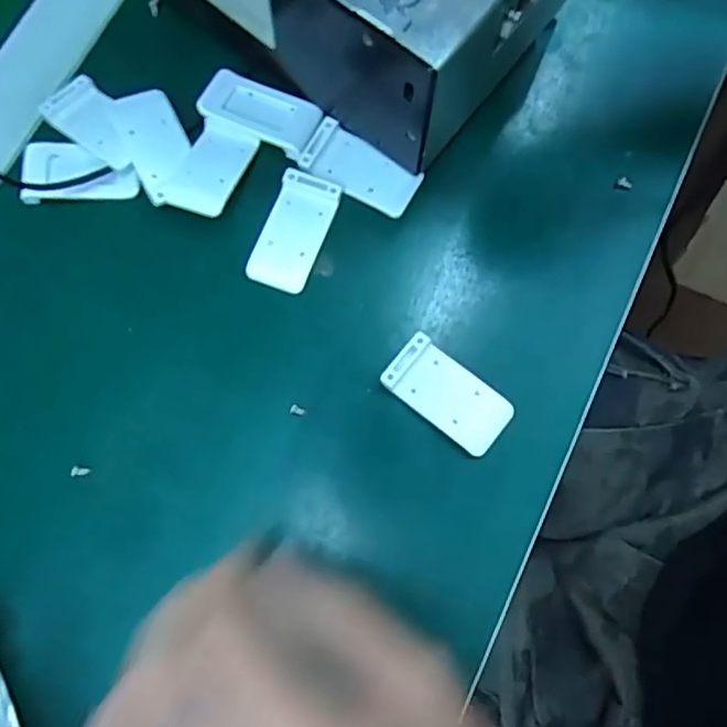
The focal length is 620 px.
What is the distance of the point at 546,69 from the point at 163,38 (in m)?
0.199

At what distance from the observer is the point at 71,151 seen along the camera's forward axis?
0.295 m

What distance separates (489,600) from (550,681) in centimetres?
13.9

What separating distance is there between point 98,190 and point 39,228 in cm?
3.3

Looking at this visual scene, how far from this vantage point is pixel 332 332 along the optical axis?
11.32 inches

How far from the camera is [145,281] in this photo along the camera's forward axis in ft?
0.937

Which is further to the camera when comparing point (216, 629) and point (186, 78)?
point (186, 78)

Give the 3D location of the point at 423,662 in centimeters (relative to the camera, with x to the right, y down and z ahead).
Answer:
(1.7, 8.7, 18.0)

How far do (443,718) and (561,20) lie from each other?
32.0cm

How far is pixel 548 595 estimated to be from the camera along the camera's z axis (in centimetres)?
37.8

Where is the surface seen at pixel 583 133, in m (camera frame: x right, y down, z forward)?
(0.110, -0.115, 0.312)

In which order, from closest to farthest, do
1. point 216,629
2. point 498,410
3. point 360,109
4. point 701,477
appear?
1. point 216,629
2. point 498,410
3. point 360,109
4. point 701,477

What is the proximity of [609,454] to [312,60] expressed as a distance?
26.3 cm

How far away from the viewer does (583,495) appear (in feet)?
1.204

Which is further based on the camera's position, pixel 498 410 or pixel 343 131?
pixel 343 131

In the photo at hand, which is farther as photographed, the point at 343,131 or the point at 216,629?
the point at 343,131

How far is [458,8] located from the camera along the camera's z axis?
9.00 inches

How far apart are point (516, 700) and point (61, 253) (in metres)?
0.361

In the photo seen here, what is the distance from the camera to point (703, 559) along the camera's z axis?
363mm

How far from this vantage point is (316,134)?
0.296m

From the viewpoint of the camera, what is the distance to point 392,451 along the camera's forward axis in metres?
0.284

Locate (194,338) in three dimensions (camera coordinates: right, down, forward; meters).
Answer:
(-0.077, -0.011, 0.282)

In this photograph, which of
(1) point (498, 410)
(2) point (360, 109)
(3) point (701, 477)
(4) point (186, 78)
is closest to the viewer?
(1) point (498, 410)
